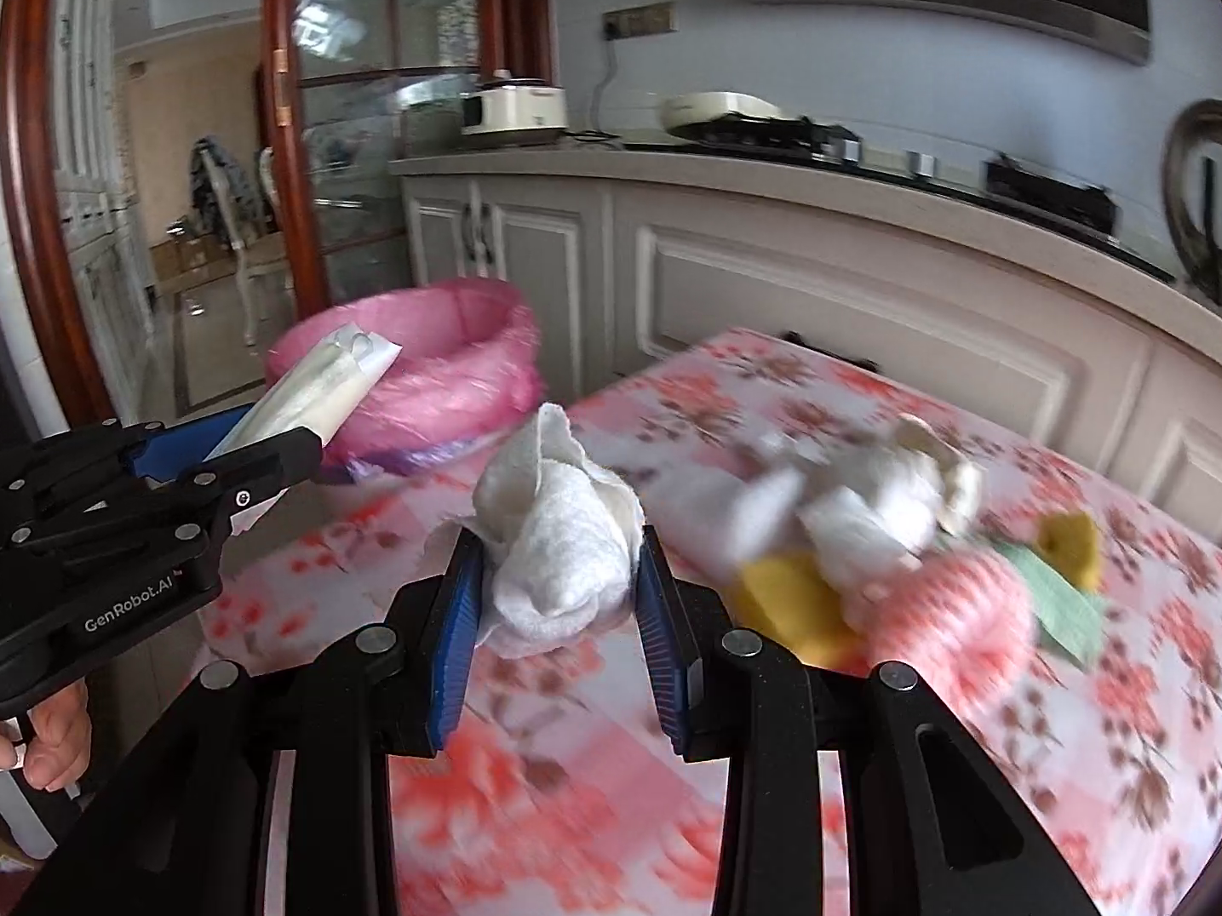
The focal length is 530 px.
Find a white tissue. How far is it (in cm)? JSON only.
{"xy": [559, 522], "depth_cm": 10.7}
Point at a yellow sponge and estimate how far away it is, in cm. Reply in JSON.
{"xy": [781, 598], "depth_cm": 22.8}
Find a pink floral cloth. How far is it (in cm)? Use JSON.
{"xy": [559, 833], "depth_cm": 16.5}
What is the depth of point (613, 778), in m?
0.19
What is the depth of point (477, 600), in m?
0.10
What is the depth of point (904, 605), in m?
0.18
